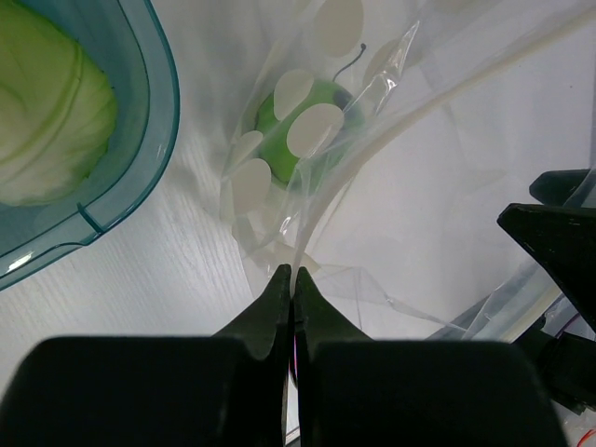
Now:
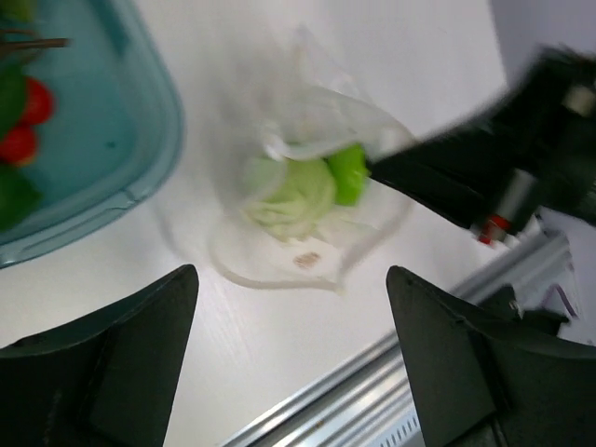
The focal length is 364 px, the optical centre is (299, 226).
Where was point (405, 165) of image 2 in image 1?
moved
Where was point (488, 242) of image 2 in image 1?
moved
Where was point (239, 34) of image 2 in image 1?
out of view
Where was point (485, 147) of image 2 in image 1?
moved
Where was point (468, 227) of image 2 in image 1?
moved
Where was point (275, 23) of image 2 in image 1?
out of view
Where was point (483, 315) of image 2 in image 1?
on the gripper
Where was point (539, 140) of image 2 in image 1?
moved
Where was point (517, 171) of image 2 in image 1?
moved
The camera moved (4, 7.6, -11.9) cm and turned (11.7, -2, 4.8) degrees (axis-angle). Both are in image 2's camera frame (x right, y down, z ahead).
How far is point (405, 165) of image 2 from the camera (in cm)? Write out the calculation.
In image 1: it moved, so can't triangulate
Depth ≈ 24.1 cm
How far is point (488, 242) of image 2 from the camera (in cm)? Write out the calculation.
In image 1: it moved, so can't triangulate
Depth ≈ 21.5 cm
